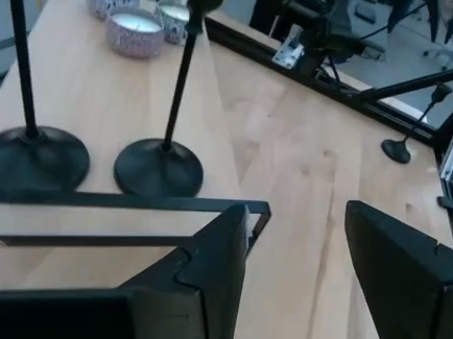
[request] What is the remaining forward travel for the fingers to reach the black candle stick holder @ (x=33, y=156) (cm)?
[reply] Approximately 10.7 centimeters.
[request] how much to nudge the hand left or right for the black candle stick holder @ (x=33, y=156)
Give it in cm.
[reply] 15.9 centimeters left.
